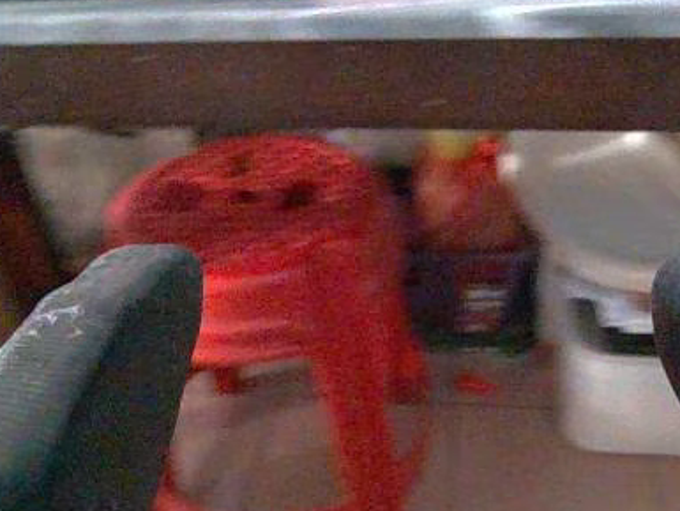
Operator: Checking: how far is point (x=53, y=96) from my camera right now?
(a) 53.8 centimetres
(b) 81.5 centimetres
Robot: a
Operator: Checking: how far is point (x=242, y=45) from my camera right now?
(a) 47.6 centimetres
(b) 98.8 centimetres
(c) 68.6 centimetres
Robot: a
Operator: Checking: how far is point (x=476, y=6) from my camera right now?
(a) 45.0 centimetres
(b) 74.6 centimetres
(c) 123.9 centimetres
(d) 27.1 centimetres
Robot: a
